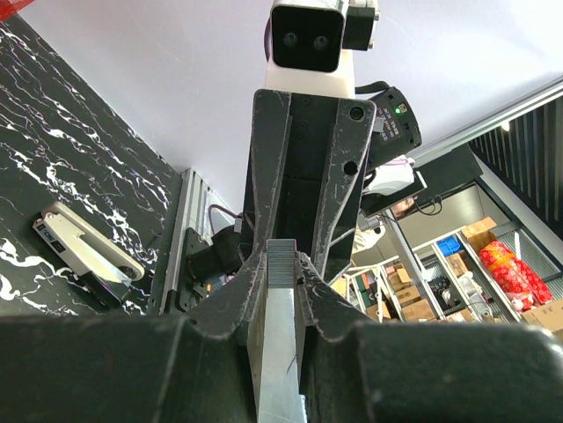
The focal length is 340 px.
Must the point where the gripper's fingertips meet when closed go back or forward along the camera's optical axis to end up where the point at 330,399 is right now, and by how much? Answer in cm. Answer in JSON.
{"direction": "back", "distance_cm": 9.3}

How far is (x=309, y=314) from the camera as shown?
0.081m

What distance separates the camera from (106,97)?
67.7 centimetres

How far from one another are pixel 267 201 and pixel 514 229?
14.789ft

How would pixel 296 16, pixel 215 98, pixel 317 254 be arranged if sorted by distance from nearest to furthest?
pixel 317 254 → pixel 296 16 → pixel 215 98

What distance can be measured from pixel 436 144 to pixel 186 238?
67.7 centimetres

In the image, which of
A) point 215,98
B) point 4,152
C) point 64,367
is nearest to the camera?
point 64,367

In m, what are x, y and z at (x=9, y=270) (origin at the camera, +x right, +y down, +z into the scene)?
(-0.290, 0.060, 0.360)

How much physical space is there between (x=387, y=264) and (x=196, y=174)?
3.376m

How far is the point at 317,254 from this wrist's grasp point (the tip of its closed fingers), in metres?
0.022

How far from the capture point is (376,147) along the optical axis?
10.99 inches

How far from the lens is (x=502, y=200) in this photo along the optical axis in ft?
13.123

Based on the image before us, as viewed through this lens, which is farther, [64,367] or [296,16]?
[296,16]

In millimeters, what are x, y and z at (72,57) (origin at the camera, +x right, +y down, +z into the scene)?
(-390, -291, 629)

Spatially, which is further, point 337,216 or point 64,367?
point 337,216

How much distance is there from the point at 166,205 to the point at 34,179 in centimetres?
27.3

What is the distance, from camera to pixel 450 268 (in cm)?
362.6

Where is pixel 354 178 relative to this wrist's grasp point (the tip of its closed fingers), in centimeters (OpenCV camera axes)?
(4.0, -3.9, 3.6)

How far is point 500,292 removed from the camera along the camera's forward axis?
3320 mm

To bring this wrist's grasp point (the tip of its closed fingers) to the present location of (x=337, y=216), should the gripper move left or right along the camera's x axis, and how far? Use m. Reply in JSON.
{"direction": "right", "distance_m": 0.029}

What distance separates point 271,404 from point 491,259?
3530 millimetres

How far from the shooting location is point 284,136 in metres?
0.194

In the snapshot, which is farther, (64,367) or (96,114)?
(96,114)

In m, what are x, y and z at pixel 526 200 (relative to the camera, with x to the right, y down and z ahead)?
(2.782, -0.162, 3.872)

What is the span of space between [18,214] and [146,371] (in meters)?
0.473

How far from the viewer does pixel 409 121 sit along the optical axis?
0.273m

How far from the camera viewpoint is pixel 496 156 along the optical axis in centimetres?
420.6
